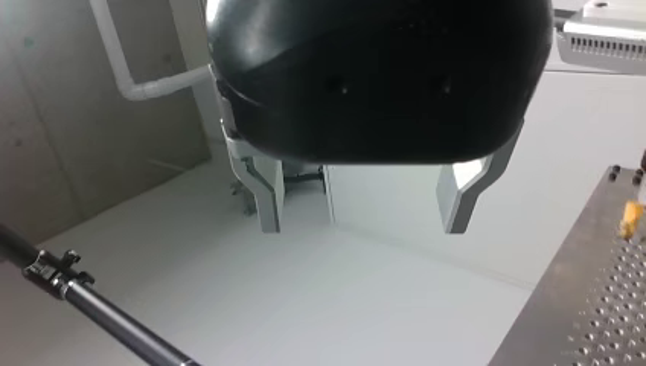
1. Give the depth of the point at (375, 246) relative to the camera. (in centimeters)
Somewhere near 173.7 cm.
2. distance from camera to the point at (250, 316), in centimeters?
Depth: 148.4 cm.
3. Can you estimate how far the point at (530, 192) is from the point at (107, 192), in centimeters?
The distance is about 190.3 cm.
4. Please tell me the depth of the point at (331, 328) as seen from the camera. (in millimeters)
It's 1391 mm away.
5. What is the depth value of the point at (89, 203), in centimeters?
Close to 220.5 cm.
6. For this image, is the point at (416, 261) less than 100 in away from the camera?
Yes.
